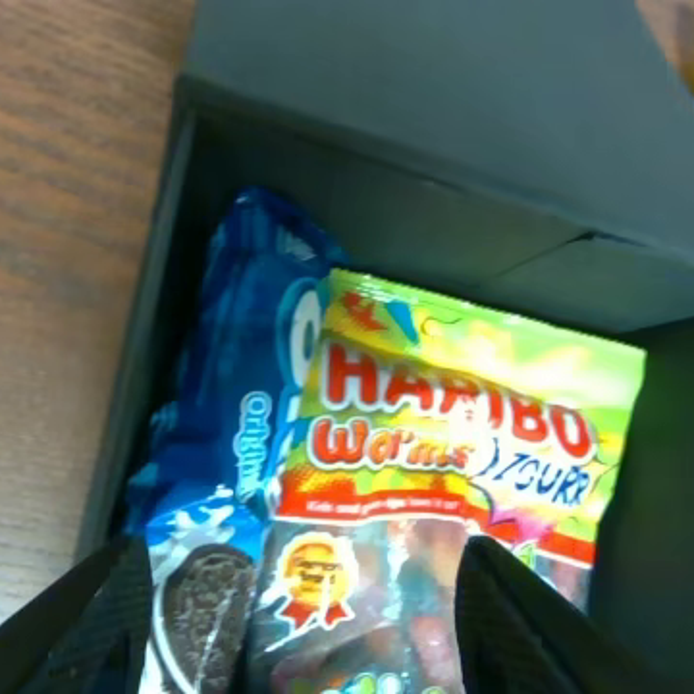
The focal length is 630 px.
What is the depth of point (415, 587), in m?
0.21
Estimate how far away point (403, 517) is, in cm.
20.8
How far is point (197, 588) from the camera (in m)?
0.17
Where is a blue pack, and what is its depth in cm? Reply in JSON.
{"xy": [224, 427], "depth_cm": 17.1}
